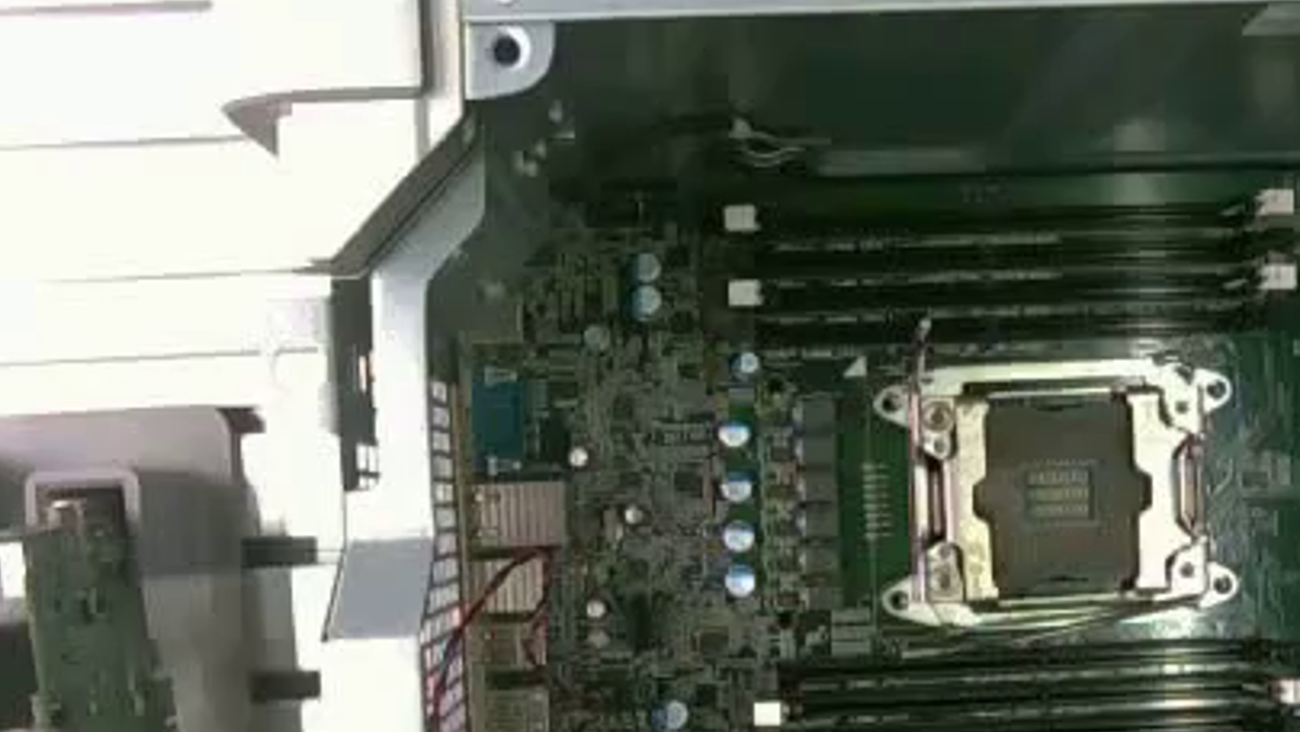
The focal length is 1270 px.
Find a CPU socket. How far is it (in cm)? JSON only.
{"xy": [1057, 473], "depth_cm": 35.8}
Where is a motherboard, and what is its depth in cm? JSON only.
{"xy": [993, 608], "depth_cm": 35.9}
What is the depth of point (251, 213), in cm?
37.0
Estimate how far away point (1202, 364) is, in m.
0.360
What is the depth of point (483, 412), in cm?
34.4
